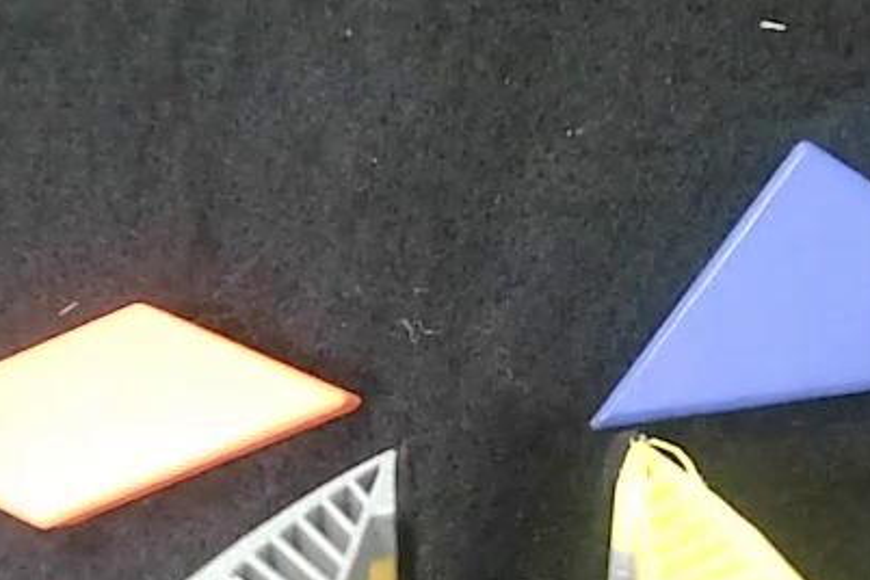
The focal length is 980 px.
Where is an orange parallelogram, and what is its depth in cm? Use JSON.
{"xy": [102, 414], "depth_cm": 15.2}
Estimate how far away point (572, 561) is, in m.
0.143
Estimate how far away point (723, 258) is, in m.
0.133
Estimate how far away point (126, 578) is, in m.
0.155
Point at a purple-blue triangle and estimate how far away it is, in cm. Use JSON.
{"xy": [849, 306], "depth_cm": 12.9}
